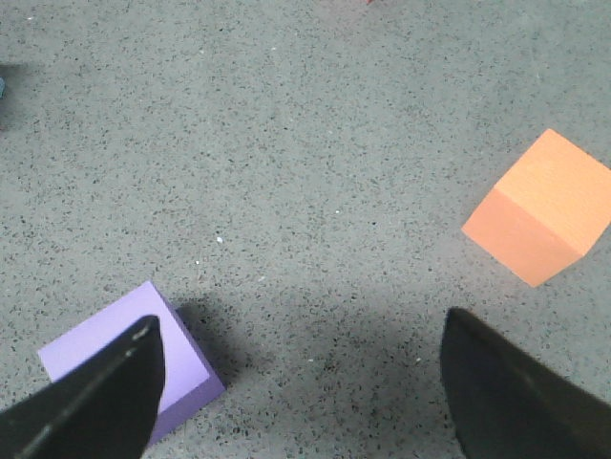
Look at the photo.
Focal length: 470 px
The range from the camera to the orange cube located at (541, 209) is 27 centimeters.
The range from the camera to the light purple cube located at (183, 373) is 23 centimeters.
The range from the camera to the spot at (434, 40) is 40 centimeters.
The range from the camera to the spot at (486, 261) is 32 centimeters.
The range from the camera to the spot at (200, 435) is 27 centimeters.
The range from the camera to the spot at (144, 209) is 33 centimeters.
